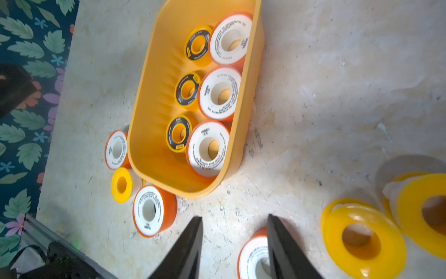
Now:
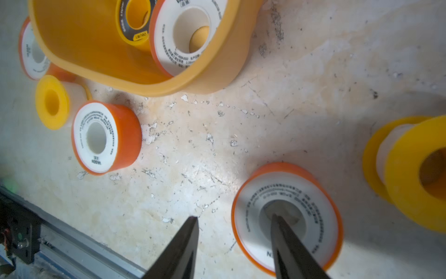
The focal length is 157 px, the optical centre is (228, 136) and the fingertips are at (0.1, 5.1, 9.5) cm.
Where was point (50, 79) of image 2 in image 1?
[123, 170]
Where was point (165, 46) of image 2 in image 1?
[194, 156]
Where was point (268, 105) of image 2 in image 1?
[258, 187]
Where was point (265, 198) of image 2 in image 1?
[258, 256]
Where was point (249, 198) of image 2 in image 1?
[248, 256]
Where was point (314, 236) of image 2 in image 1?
out of view
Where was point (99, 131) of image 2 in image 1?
[151, 205]
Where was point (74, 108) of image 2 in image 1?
[136, 189]
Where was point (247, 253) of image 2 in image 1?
out of view
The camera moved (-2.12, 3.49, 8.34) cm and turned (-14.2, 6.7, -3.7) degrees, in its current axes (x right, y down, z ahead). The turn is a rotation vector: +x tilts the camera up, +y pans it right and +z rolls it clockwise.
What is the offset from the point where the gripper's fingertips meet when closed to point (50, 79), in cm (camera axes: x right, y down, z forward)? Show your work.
Match in image 1: (123, 170)
Lens distortion: small
Corrected for the turn = (123, 170) rotated by (14.2, -6.7, 3.7) degrees = (95, 124)
Parallax in x = 95 - 50 = 45 px
Pixels from centre = 95 - 228 = -133 px
Depth = (focal length * move right - pixels from centre * move ahead) / parallax = (157 * (-2.12) - (-133) * 8.34) / 45 = (-332.84 - (-1109.22)) / 45 = 776.38 / 45 = 17.3 cm
Right of the camera ≈ -19.8 cm
Down from the camera ≈ -5.9 cm
Offset = (right, down, depth) - fingertips = (-19.8, -5.9, 17.3) - (0.1, 5.1, 9.5) = (-19.9, -11.0, 7.8) cm
Between the fingers? no
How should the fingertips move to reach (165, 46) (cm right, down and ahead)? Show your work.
Match in image 1: (194, 156)
Lens distortion: small, but non-square pixels can throw off triangulation
Depth by eye ≈ 12.4 cm
Right of the camera ≈ -5.0 cm
Down from the camera ≈ -6.6 cm
Offset = (right, down, depth) - fingertips = (-5.0, -6.6, 12.4) - (0.1, 5.1, 9.5) = (-5.1, -11.7, 2.9) cm
Between the fingers? no
